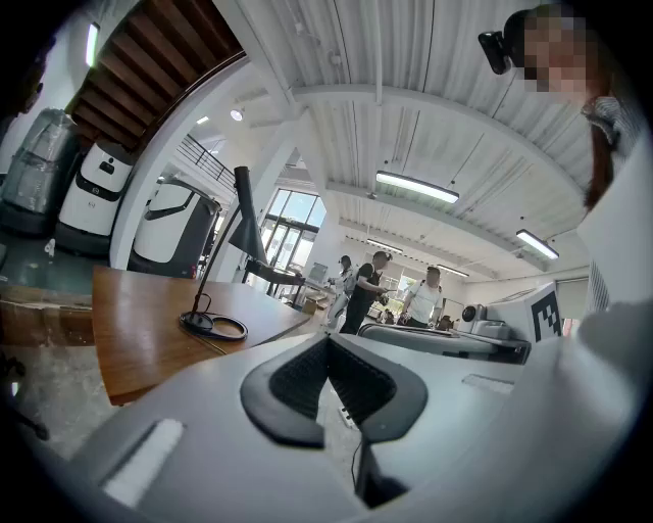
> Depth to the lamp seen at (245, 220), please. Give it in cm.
44.3
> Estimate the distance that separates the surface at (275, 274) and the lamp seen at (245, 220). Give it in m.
1.471
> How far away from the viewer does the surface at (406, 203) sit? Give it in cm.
264.5
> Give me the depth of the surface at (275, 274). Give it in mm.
1833
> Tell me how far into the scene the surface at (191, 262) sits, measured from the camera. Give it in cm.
135.4
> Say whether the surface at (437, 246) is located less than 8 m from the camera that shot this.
Yes.
